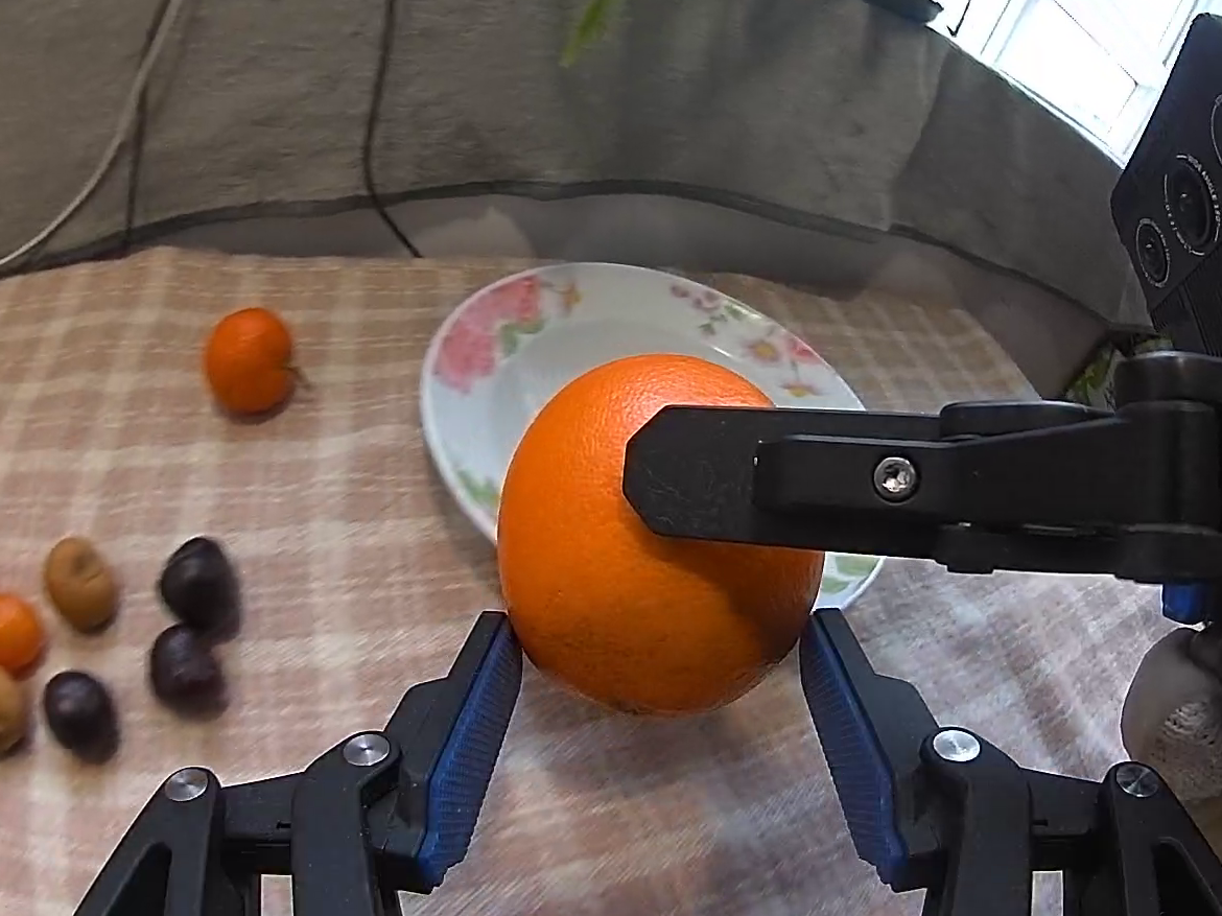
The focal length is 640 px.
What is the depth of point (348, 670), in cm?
15.9
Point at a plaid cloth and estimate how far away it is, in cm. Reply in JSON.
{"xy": [700, 863], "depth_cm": 15.2}
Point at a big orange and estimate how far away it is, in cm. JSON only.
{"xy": [648, 623], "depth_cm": 9.7}
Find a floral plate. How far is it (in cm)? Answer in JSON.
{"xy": [531, 330], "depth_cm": 24.9}
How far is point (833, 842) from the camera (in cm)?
16.6
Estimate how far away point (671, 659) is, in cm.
9.9
